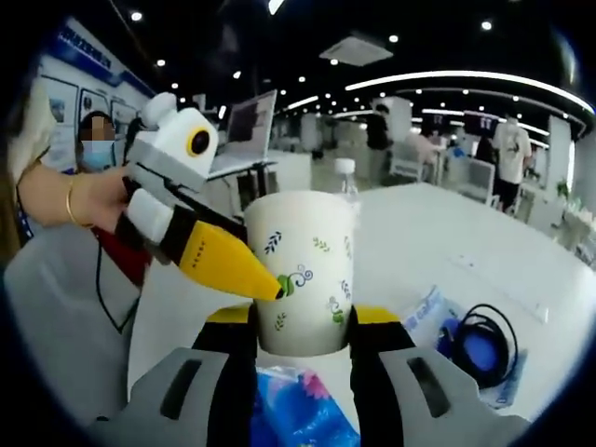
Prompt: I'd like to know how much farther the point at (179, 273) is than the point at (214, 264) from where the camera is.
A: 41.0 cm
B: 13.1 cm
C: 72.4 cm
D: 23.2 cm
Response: D

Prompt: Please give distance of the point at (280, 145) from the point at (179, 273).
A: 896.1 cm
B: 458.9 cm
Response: B

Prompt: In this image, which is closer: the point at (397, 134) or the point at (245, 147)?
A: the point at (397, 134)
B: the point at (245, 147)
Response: B

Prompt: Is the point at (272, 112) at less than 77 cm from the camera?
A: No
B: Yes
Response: B

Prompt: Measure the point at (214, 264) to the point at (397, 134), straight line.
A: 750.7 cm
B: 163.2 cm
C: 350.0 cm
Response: C

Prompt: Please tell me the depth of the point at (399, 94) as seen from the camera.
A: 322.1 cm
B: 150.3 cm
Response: A

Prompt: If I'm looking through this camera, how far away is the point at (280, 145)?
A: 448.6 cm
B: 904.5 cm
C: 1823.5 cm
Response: A

